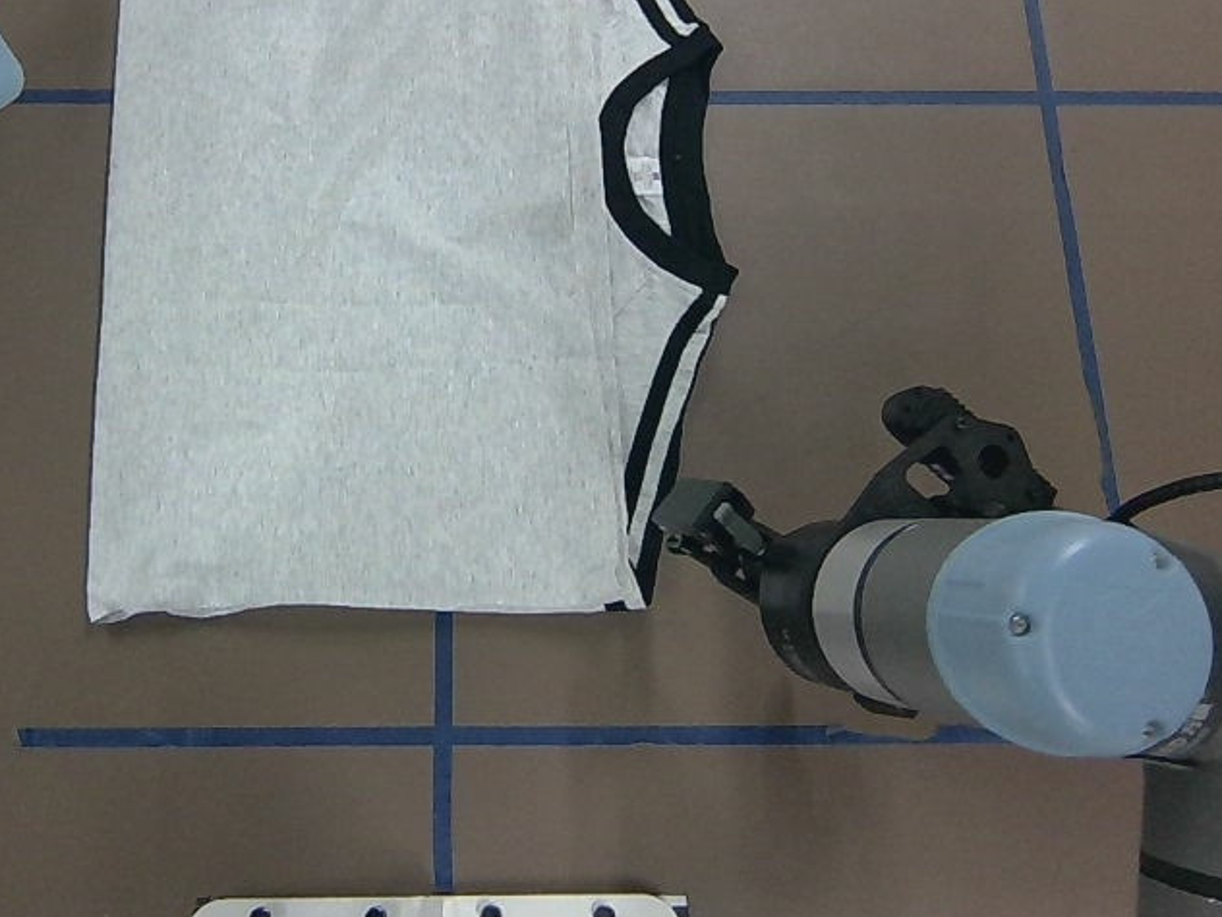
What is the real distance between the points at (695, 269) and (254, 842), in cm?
41.9
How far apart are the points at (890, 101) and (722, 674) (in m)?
0.389
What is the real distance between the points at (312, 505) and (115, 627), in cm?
13.0
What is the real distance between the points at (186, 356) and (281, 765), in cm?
24.3
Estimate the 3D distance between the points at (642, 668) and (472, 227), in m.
0.285
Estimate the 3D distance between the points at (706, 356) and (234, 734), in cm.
35.4
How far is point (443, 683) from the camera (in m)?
0.766
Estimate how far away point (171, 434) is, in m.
0.815
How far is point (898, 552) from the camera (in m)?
0.516
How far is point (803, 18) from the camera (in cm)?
92.6
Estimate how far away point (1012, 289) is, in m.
0.855
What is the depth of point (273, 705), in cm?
76.2
